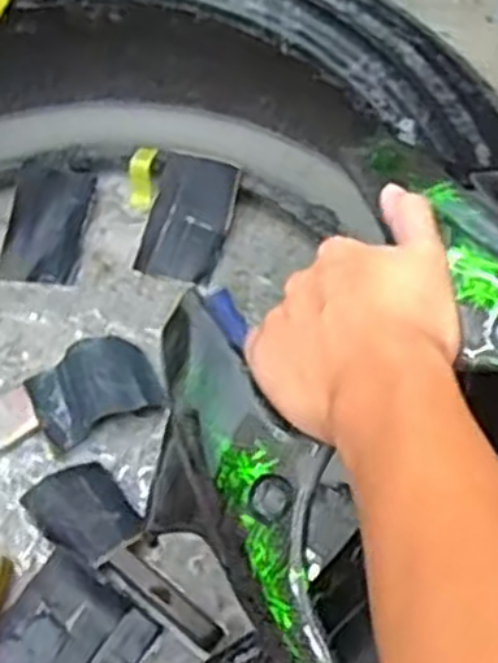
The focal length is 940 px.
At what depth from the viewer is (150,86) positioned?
88.4 centimetres

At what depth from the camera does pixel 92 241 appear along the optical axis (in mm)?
863

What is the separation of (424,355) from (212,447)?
0.124 meters

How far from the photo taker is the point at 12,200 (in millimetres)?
873

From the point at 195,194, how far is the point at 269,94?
130mm

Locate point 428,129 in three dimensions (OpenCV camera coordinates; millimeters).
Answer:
(114, -128, 589)

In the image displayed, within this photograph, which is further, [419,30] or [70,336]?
[70,336]

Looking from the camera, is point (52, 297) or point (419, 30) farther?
point (52, 297)

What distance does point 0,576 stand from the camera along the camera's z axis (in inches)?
27.42

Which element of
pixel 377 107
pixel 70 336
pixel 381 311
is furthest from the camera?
pixel 70 336

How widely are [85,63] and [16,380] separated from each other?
0.302 meters

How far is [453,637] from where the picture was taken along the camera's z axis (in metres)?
0.248

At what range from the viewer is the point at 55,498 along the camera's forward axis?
71.1 cm

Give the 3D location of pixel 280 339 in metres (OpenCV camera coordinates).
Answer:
(0.014, 0.004, 0.429)

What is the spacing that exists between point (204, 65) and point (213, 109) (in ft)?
0.153

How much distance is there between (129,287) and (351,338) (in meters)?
0.461

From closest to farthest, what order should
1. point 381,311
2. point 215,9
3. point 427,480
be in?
point 427,480 → point 381,311 → point 215,9

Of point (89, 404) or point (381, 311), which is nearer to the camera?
point (381, 311)

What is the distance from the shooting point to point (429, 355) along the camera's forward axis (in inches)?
14.97

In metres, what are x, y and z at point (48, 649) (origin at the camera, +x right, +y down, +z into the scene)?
(-0.137, 0.216, 0.671)

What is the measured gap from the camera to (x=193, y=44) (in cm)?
85.5

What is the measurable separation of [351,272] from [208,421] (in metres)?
0.103

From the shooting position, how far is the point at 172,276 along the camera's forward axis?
0.838 metres
